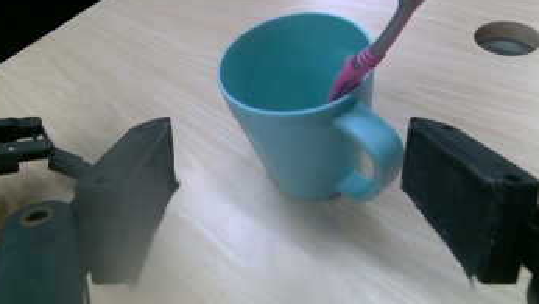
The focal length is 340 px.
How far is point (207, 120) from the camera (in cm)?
31.4
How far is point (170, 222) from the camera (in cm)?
24.9
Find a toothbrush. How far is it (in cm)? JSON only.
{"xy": [398, 16], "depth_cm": 11.4}
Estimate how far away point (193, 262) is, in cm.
22.5
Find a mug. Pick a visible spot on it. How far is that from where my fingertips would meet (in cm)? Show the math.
Where the fingertips would meet: at (286, 136), depth ≈ 11.2 cm
Mug: at (302, 117), depth ≈ 15.9 cm
Ahead = object depth − fingertip depth = 15.9 − 11.2 = 4.7 cm
Right of the fingertips ≈ 1.2 cm
Down from the fingertips ≈ -0.6 cm
Straight-line distance = √(ahead² + right² + down²) = √(4.7² + 1.2² + (-0.6)²) = 4.9 cm
